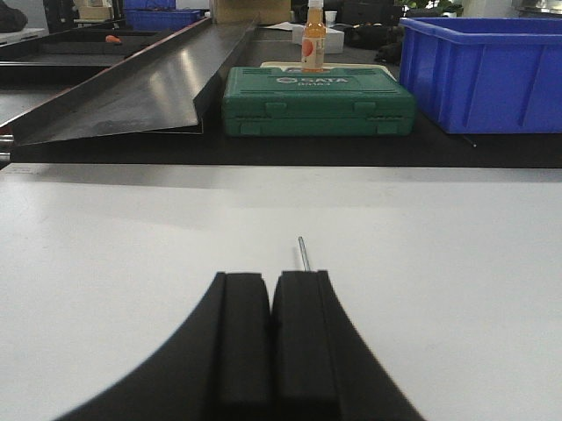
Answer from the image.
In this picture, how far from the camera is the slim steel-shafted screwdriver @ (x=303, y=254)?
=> Approximately 0.515 metres.
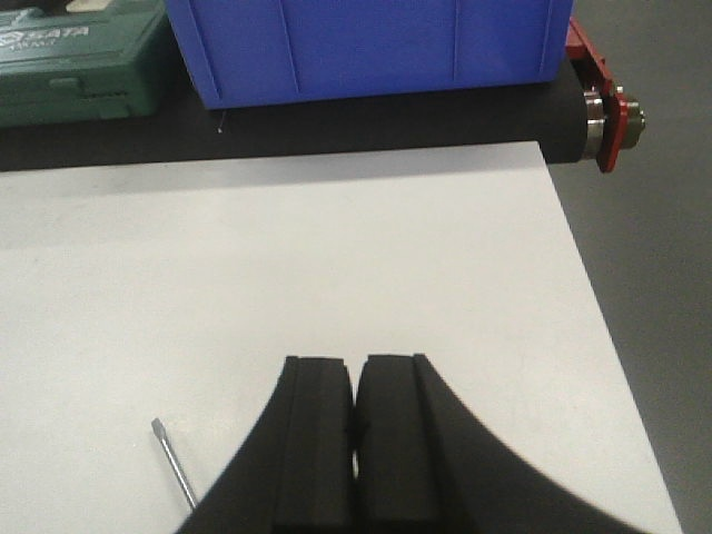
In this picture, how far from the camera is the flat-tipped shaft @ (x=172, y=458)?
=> Approximately 0.398 metres.
